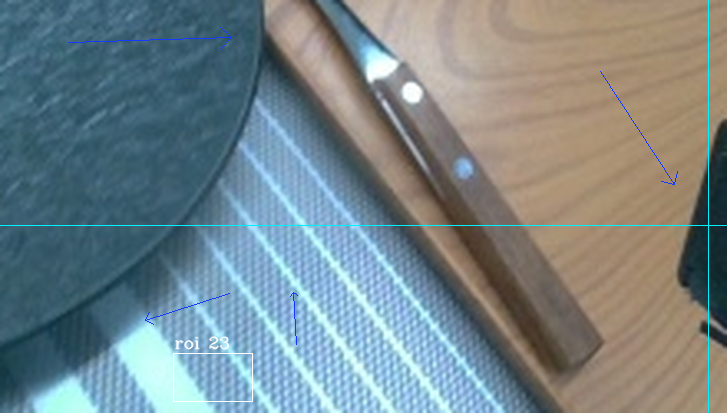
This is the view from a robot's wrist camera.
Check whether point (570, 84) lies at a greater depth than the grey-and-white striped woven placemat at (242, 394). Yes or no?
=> Yes
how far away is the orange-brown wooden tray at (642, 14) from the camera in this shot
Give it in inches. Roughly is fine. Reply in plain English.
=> 11 inches from the camera.
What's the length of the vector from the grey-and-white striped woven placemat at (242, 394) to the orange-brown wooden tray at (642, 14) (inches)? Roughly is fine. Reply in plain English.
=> Just about 8 inches.
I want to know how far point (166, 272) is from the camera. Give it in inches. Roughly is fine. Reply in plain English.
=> It's 7 inches away.
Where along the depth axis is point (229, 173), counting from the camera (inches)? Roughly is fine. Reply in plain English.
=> About 8 inches from the camera.
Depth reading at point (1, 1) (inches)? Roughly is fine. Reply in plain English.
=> About 7 inches from the camera.
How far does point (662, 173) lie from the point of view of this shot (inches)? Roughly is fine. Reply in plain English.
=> 10 inches from the camera.
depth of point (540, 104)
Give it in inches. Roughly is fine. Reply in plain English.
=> About 10 inches.
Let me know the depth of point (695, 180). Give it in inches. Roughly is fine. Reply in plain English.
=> The camera is 10 inches from point (695, 180).
